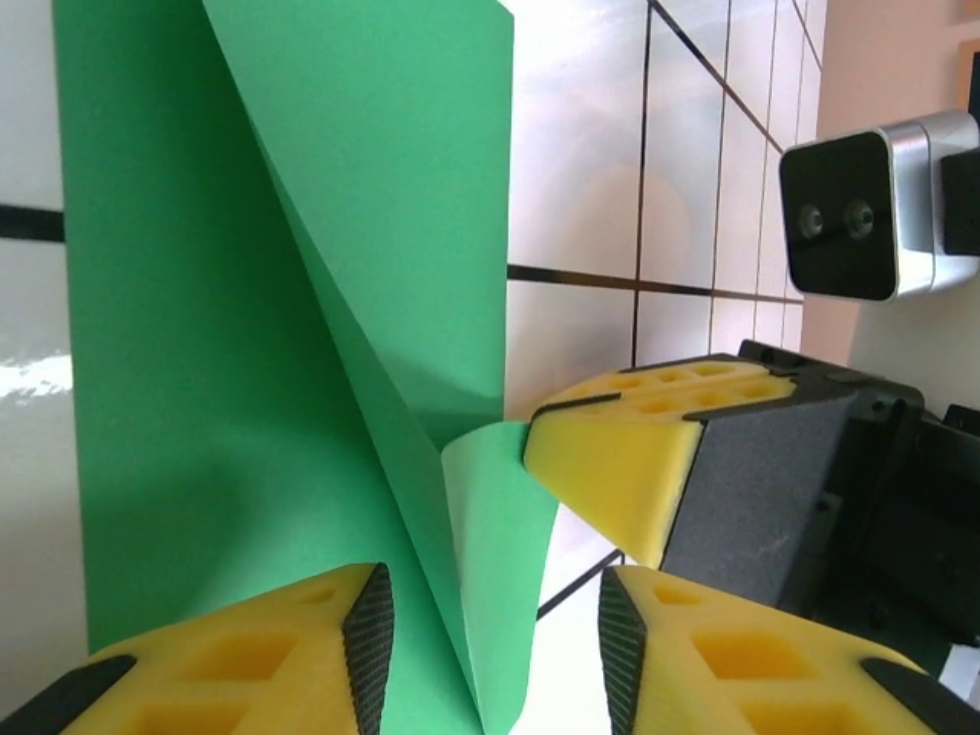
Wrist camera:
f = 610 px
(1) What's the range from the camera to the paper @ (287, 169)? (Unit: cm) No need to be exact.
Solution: About 10 centimeters.
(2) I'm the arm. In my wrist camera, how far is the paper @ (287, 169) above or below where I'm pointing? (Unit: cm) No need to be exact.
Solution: 6 centimeters up.
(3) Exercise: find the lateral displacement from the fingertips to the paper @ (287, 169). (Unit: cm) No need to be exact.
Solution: 3 centimeters to the left.
